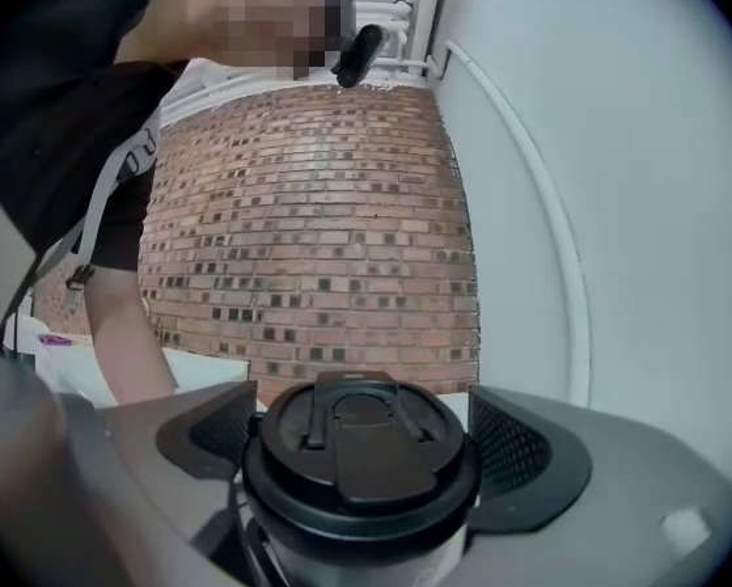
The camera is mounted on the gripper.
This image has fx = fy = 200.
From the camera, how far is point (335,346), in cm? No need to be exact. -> 64
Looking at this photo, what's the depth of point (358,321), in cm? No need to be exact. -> 66
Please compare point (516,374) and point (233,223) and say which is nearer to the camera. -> point (516,374)
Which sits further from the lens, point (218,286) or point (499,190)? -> point (218,286)
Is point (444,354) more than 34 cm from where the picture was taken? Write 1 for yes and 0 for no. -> 1
